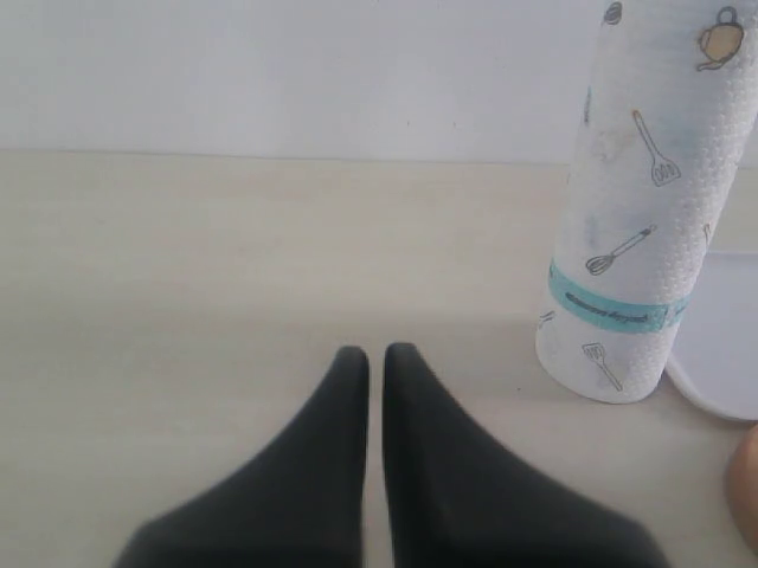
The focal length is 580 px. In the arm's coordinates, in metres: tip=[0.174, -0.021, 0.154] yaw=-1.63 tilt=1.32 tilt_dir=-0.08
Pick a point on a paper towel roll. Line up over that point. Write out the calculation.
Paper towel roll: pixel (638, 214)
Where the gripper would land: below the picture
Error right in the picture ≈ 0.137 m
Error up in the picture ≈ 0.182 m
Picture right, in the arm's axes = (cos(yaw), sin(yaw)) = (cos(-1.63), sin(-1.63)) = (-0.059, -0.998)
Picture up, in the arm's axes = (-sin(yaw), cos(yaw)) = (0.998, -0.059)
Move = error right * picture right + error up * picture up = 0.137 * (-0.059, -0.998) + 0.182 * (0.998, -0.059) = (0.174, -0.147) m
Goal = tip + move = (0.174, -0.021) + (0.174, -0.147) = (0.348, -0.168) m
Length of the move = sqrt(0.174^2 + (-0.147)^2) = 0.228 m
Lined up before the move (within 0.02 m)? 0.228 >= 0.02, so no
